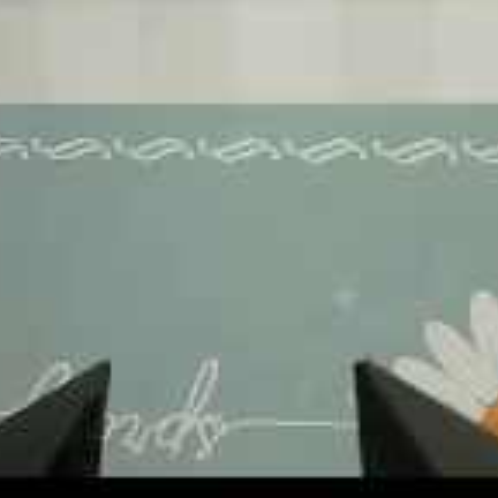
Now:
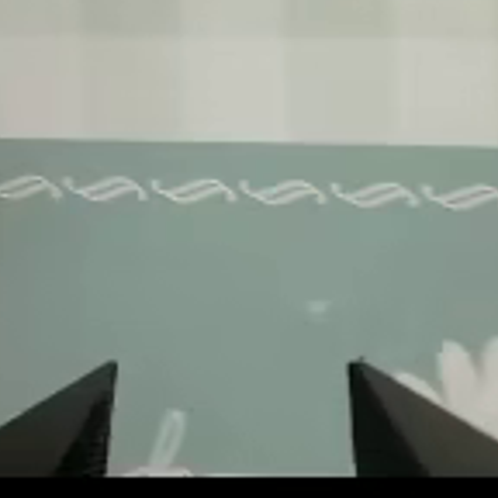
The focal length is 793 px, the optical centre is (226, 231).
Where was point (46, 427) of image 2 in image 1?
on the gripper
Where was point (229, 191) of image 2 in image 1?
[274, 150]
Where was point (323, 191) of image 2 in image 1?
[365, 149]
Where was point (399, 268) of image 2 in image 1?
[438, 222]
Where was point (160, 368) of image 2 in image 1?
[206, 322]
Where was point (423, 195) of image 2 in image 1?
[463, 150]
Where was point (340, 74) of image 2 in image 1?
[379, 33]
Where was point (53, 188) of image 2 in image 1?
[104, 150]
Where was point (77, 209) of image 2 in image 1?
[125, 169]
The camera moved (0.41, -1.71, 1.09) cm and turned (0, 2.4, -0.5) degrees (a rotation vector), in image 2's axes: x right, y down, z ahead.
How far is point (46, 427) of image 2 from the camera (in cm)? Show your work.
In image 1: it moves with the camera, so can't triangulate
Depth by eye ≈ 15.2 cm
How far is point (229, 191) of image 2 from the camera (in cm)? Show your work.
In image 1: (274, 150)
Lens distortion: small
Without the rotation = (274, 150) rotated by (0, -2.4, 0.5) degrees = (241, 150)
Shift in y = 150 − 191 = -41 px
Pixels from centre = 150 − 231 = -81 px
Depth = (focal length × move down − pixels from centre × move ahead) / shift = (793 × (-1.71) − (-81) × 1.09) / (-41) = (-1356.03 − (-88.29)) / (-41) = -1267.74 / (-41) = 30.9 cm
